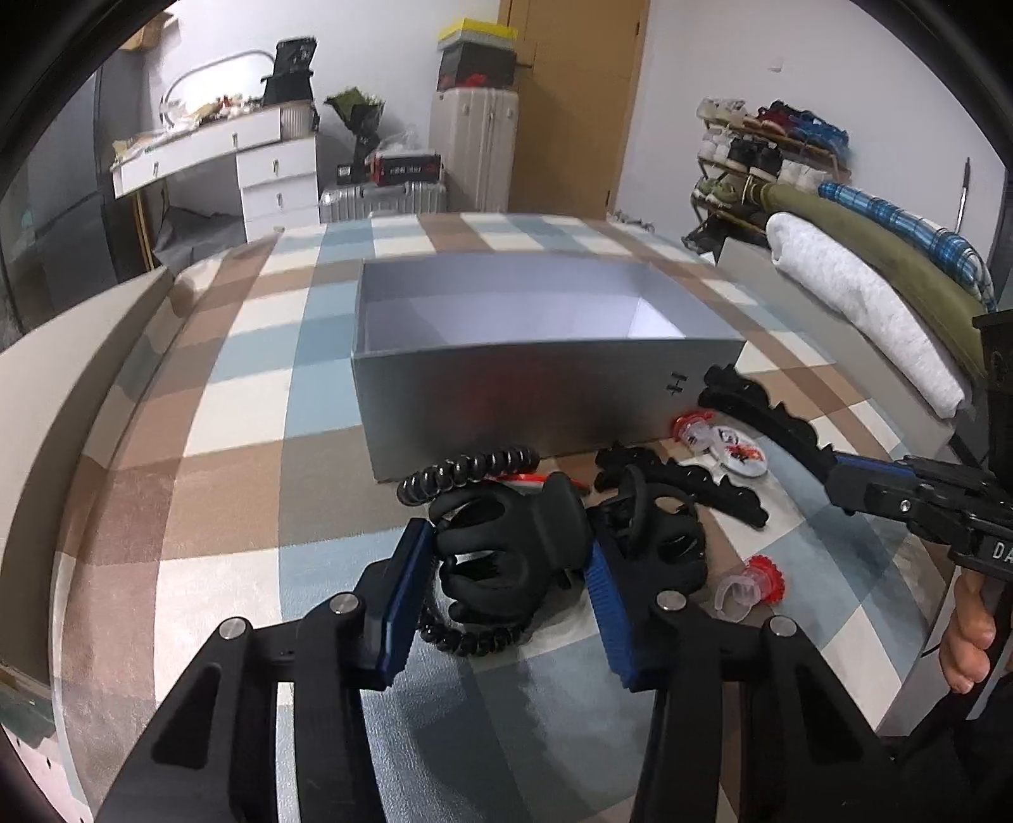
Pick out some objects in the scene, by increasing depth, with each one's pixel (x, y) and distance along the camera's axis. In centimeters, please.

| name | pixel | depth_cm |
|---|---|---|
| black spiral hair tie | [432, 628] | 11.5 |
| black spiral hair tie | [422, 487] | 12.2 |
| gray box | [555, 354] | 14.2 |
| round white badge | [737, 451] | 19.5 |
| silver suitcase | [364, 201] | 115.3 |
| silver suitcase | [473, 131] | 123.9 |

